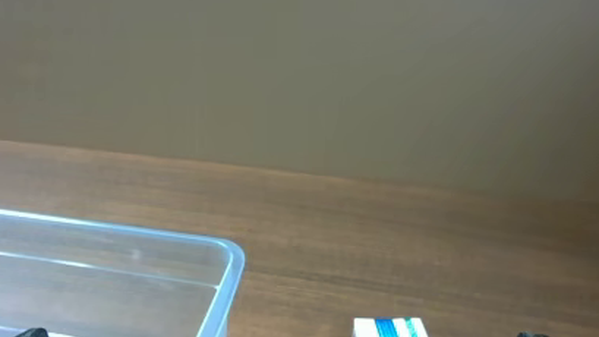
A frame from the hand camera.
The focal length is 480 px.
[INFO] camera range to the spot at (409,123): 59.9 centimetres
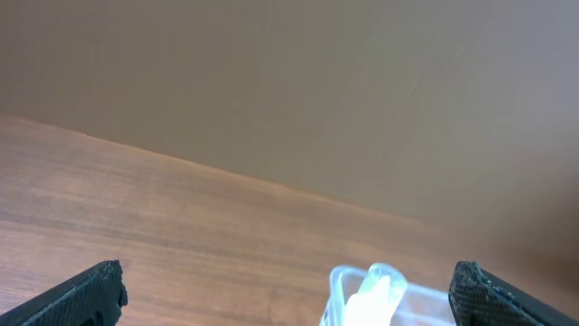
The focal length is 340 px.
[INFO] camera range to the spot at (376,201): 69.8 centimetres
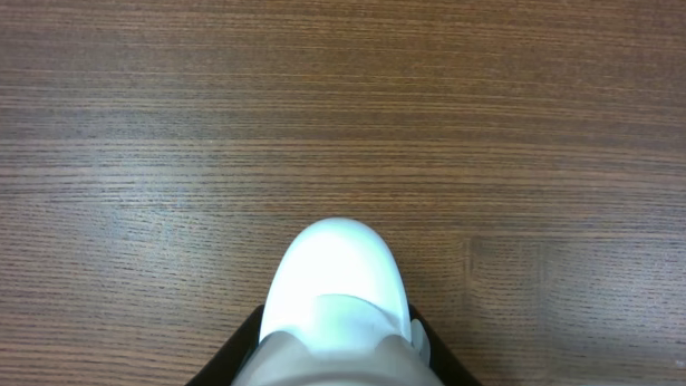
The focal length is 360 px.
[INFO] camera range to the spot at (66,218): 16.7 centimetres
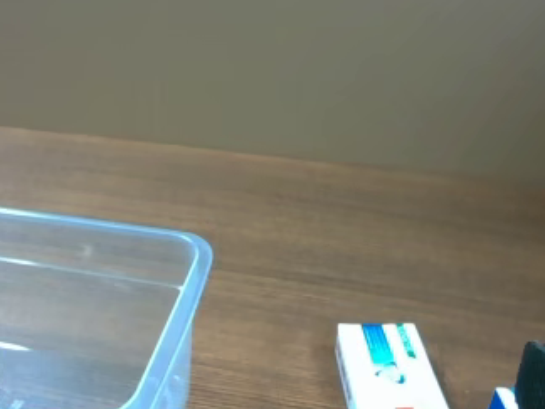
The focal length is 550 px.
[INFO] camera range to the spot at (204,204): 53.3 centimetres
